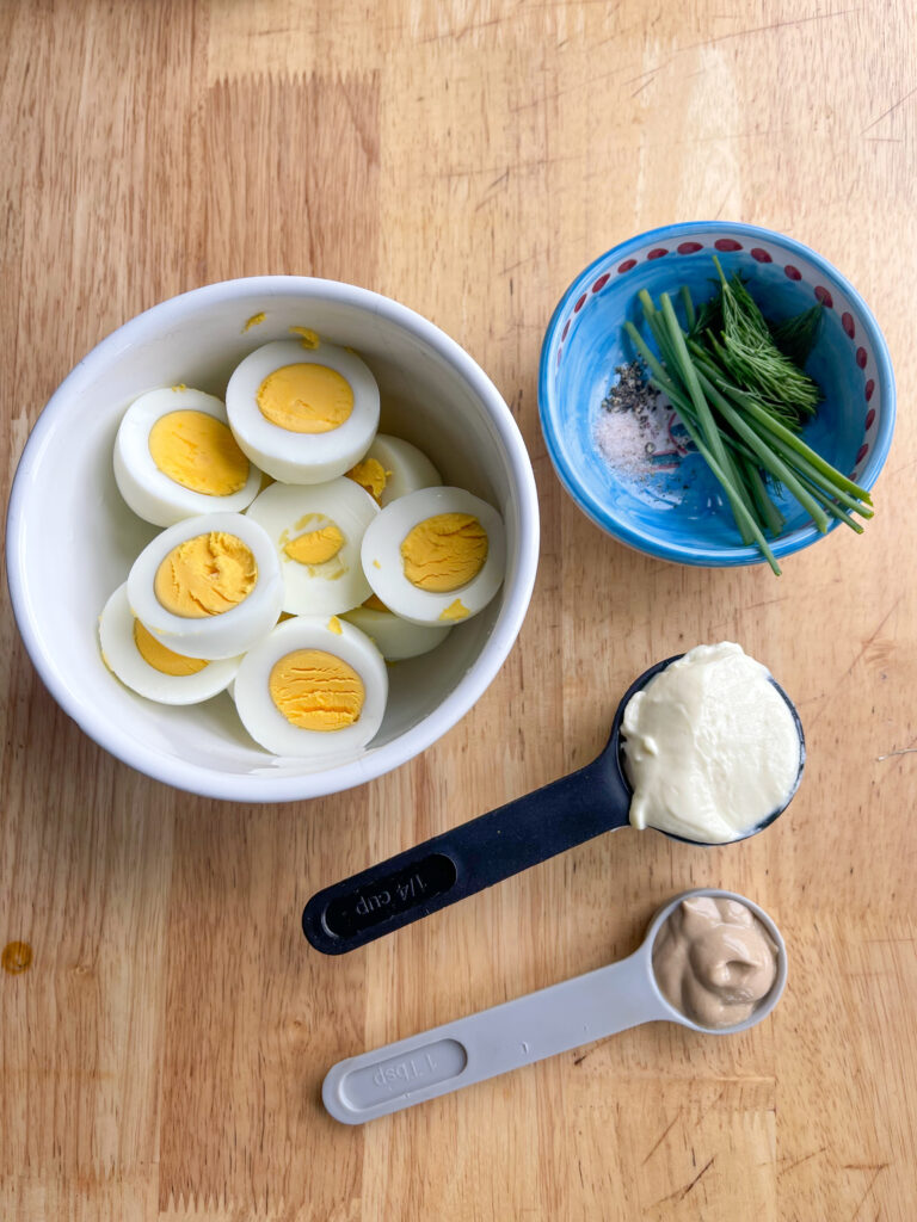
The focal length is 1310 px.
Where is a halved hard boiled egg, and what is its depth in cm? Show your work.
Position in the image: (208, 586)
Edge pixels: (131, 608), (278, 565)
Size in the image = √((278 − 131)² + (608 − 565)²) = 153 px
True size ≈ 4.3 cm
Depth = focal length × true size ÷ size in the image = 1310 × 4.3 ÷ 153 = 36.8 cm
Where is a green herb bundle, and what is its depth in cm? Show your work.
Position in the image: (748, 406)
Edge pixels: (681, 289), (823, 532)
Size in the image = √((823 − 681)² + (532 − 289)²) = 281 px
True size ≈ 9.0 cm
Depth = focal length × true size ÷ size in the image = 1310 × 9.0 ÷ 281 = 42.0 cm
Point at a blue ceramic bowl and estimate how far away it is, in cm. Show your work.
Position in the image: (675, 470)
Edge pixels: (553, 461), (868, 309)
Size in the image = √((868 − 553)² + (461 − 309)²) = 350 px
True size ≈ 11.1 cm
Depth = focal length × true size ÷ size in the image = 1310 × 11.1 ÷ 350 = 41.5 cm
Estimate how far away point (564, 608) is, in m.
0.416
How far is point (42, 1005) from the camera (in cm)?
41.3
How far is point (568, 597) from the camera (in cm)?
41.6
